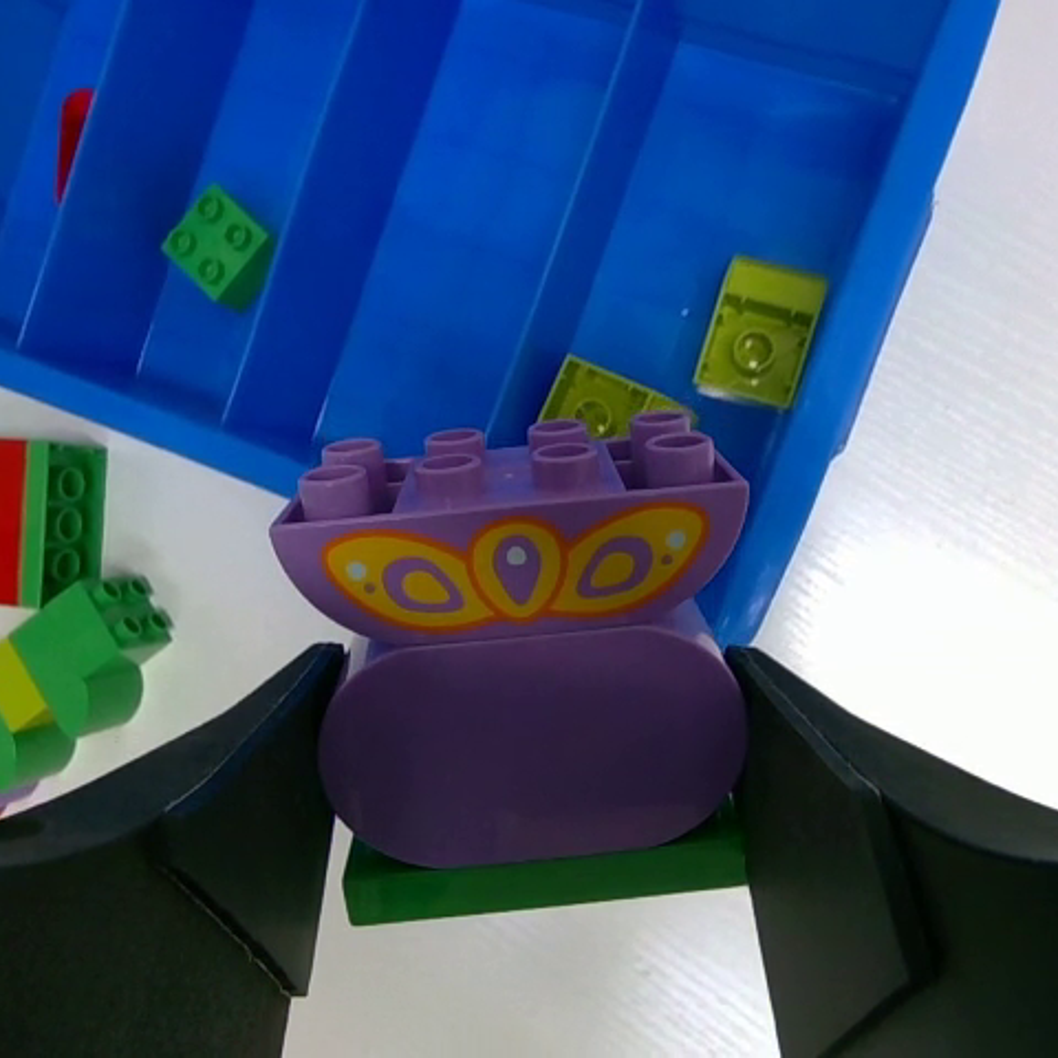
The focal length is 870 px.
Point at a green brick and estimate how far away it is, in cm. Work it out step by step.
Pixel: (214, 241)
Edges: (194, 283), (254, 217)
Size in the image = √((254 - 194)² + (283 - 217)²) = 89 px
Actual size ≈ 3.3 cm
Depth = focal length · actual size / size in the image = 870 · 3.3 / 89 = 32.3 cm
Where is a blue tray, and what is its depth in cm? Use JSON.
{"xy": [851, 287], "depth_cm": 21.6}
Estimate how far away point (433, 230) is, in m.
0.317
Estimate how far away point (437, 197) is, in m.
0.316
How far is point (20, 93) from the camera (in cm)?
34.3
